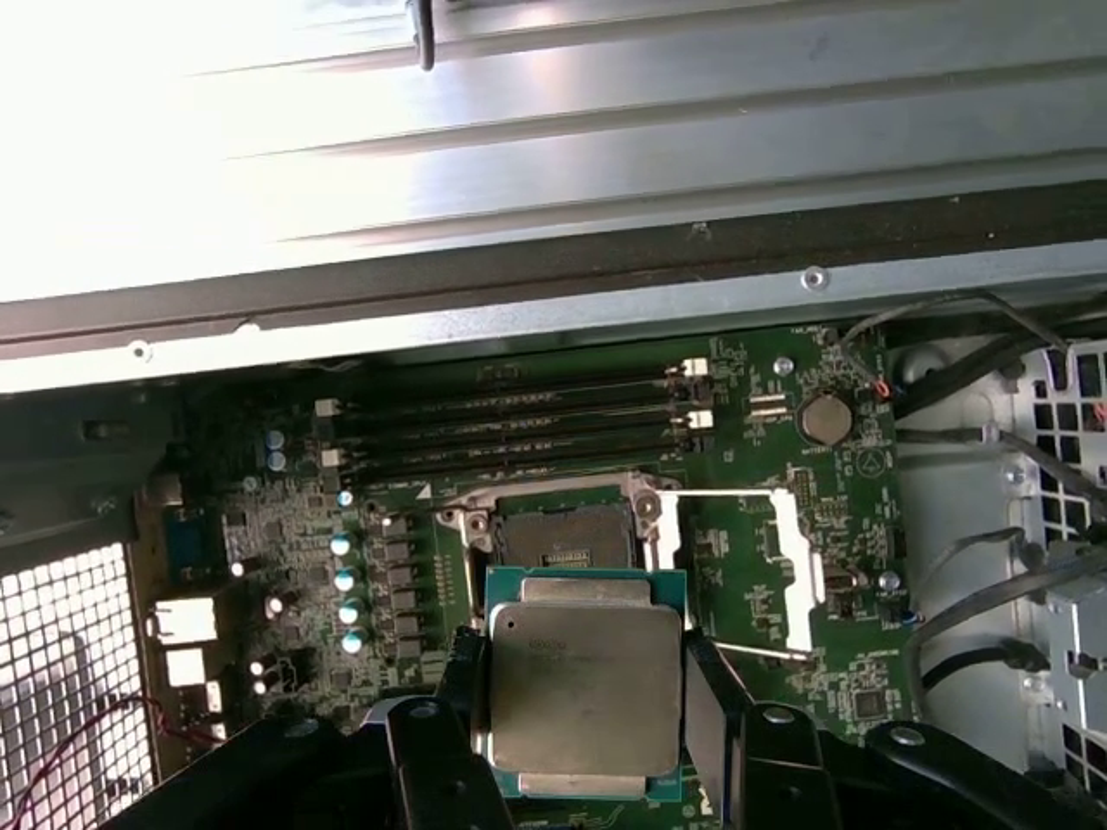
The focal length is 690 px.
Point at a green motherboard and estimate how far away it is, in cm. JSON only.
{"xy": [332, 474], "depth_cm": 27.6}
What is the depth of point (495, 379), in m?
0.29
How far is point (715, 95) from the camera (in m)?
0.31
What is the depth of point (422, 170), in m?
0.31
